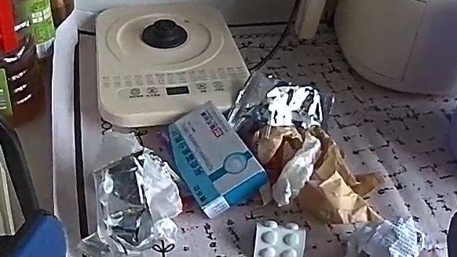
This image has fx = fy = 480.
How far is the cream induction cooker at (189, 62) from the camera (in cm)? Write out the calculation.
Real size ≈ 16.9 cm
Opposite edges: (97, 69), (242, 59)
Size in pixels = √((242 - 97)² + (69 - 59)²) = 145 px
Depth = focal length × real size / size in pixels = 480 × 16.9 / 145 = 55.9 cm
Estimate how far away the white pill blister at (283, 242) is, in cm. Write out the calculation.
Real size ≈ 4.2 cm
Opposite edges: (254, 240), (305, 244)
Size in pixels = √((305 - 254)² + (244 - 240)²) = 51 px
Depth = focal length × real size / size in pixels = 480 × 4.2 / 51 = 39.5 cm
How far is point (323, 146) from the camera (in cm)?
45.9
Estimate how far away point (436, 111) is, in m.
0.584
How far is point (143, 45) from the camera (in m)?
0.574
